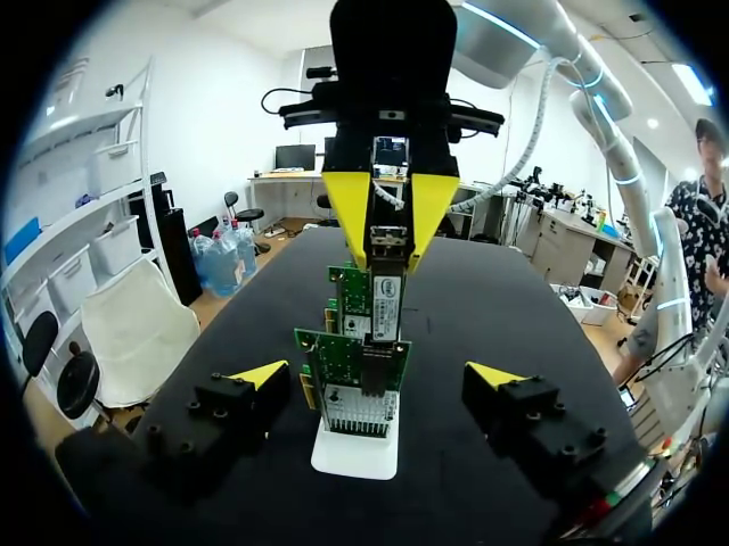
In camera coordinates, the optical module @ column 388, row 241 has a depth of 0.092 m.
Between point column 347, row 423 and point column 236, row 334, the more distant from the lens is point column 236, row 334.
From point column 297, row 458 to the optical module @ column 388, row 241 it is 0.220 m.
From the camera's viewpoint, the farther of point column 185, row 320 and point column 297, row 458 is point column 185, row 320.
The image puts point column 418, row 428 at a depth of 0.215 m.
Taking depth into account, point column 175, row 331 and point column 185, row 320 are 0.086 m apart.
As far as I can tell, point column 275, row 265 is 0.505 m from the camera.
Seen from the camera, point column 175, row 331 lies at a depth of 0.712 m.
